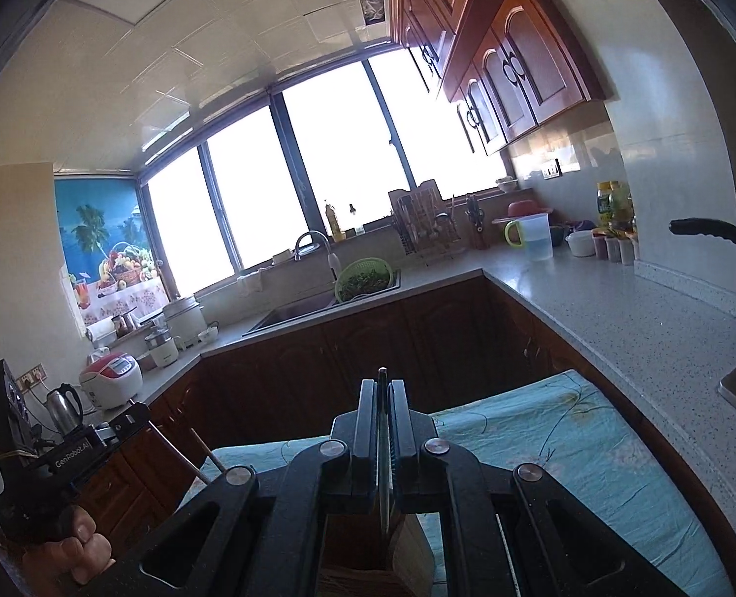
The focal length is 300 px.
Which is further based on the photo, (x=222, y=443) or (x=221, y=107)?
(x=221, y=107)

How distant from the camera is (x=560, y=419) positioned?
33.7 centimetres

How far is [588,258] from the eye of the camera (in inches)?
30.01

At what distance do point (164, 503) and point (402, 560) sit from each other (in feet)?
4.044

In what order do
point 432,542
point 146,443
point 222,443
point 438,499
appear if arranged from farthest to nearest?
point 222,443 > point 146,443 > point 432,542 > point 438,499

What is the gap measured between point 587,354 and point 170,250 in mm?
2436

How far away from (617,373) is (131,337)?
6.625 feet

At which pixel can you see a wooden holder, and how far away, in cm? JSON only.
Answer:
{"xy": [372, 562], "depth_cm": 16.0}

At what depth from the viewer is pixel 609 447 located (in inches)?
9.81

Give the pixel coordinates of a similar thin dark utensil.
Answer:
(384,469)

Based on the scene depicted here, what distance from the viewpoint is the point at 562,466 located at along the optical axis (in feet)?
0.871

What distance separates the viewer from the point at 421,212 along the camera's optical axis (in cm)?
138.5

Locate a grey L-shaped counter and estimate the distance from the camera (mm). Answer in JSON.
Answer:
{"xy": [619, 317], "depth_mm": 413}

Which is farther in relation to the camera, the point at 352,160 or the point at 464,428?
the point at 352,160

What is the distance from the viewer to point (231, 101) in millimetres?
1545

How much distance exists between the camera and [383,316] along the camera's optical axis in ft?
3.851

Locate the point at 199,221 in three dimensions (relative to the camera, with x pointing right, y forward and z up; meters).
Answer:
(-1.192, 1.851, 0.554)

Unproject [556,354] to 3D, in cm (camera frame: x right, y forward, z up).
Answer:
(40.1, 54.8, -11.7)

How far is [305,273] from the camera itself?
1.662 m
